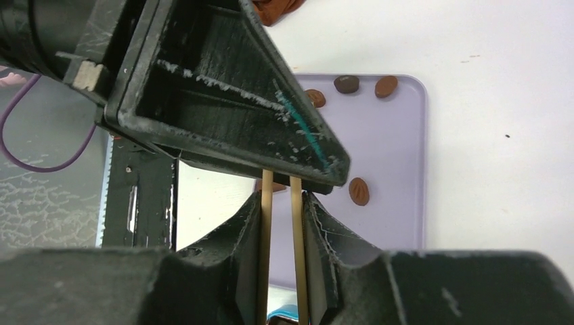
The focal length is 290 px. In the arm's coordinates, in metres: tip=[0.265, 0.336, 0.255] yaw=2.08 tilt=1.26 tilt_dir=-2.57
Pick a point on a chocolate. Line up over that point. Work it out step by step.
Chocolate: at (345, 82)
Spot straight below the gripper: (282, 196)
Error right in the picture: about 0.048 m
Error up in the picture: about 0.221 m
Picture right, in the arm's axes = (cos(yaw), sin(yaw)) = (cos(2.08), sin(2.08)) = (-0.487, 0.873)
Picture up, in the arm's axes = (-sin(yaw), cos(yaw)) = (-0.873, -0.487)
Move = error right * picture right + error up * picture up = 0.048 * (-0.487, 0.873) + 0.221 * (-0.873, -0.487) = (-0.216, -0.066) m
New position = tip + move = (0.265, 0.336) + (-0.216, -0.066) = (0.049, 0.270) m
Length of the move = sqrt((-0.216)^2 + (-0.066)^2) = 0.226 m
Lined up before the move (within 0.02 m)? 0.226 >= 0.02, so no
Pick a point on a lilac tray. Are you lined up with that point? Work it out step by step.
Lilac tray: at (377, 125)
Spot straight below the gripper: (282, 196)
Error right in the picture: about 0.086 m
Error up in the picture: about 0.157 m
Picture right, in the arm's axes = (cos(yaw), sin(yaw)) = (cos(2.08), sin(2.08)) = (-0.487, 0.873)
Picture up, in the arm's axes = (-sin(yaw), cos(yaw)) = (-0.873, -0.487)
Move = error right * picture right + error up * picture up = 0.086 * (-0.487, 0.873) + 0.157 * (-0.873, -0.487) = (-0.179, -0.001) m
New position = tip + move = (0.265, 0.336) + (-0.179, -0.001) = (0.086, 0.335) m
Length of the move = sqrt((-0.179)^2 + (-0.001)^2) = 0.179 m
Lined up (within 0.02 m)? 0.179 >= 0.02, so no
